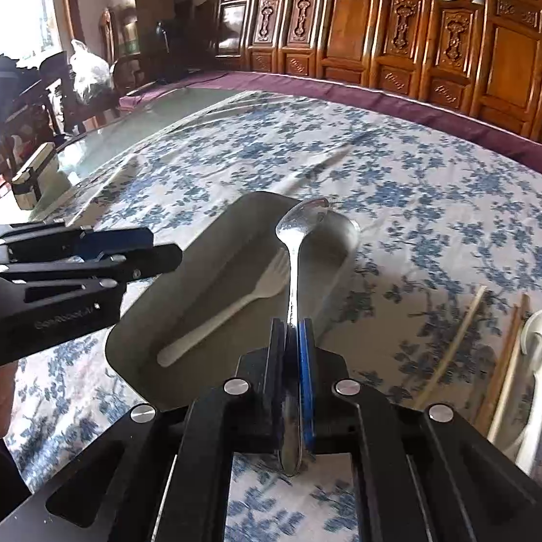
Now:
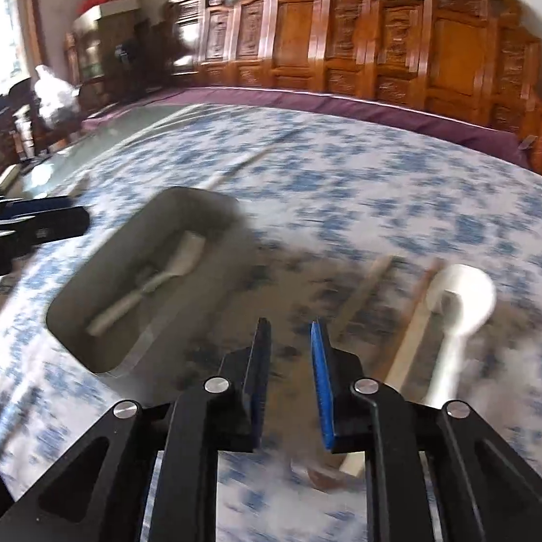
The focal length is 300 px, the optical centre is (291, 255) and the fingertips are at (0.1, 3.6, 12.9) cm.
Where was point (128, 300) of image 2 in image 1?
[209, 326]
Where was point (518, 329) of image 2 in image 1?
out of view
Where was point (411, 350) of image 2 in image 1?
[504, 390]
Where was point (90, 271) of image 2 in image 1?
[159, 286]
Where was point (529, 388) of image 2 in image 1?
out of view
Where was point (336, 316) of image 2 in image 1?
[439, 354]
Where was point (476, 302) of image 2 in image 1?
out of view
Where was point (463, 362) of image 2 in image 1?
out of view
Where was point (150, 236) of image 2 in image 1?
[227, 246]
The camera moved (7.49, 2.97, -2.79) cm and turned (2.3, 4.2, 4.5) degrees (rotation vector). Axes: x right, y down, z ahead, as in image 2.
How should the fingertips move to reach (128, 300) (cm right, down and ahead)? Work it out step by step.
Match in image 1: (209, 326)
Lens distortion: too large to triangulate
Depth ≈ 25.8 cm
Right of the camera ≈ -15.8 cm
Down from the camera ≈ 4.4 cm
From the fingertips = (right, down, depth) - fingertips = (-15.8, 4.4, 25.8) - (0.1, 3.6, 12.9) = (-15.9, 0.8, 12.9) cm
Between the fingers? no
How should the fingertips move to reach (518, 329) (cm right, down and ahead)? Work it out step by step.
Match in image 1: out of view, so can't triangulate
Depth ≈ 22.0 cm
Right of the camera ≈ 21.9 cm
Down from the camera ≈ 7.2 cm
From the fingertips = (right, down, depth) - fingertips = (21.9, 7.2, 22.0) - (0.1, 3.6, 12.9) = (21.8, 3.6, 9.1) cm
Between the fingers? no
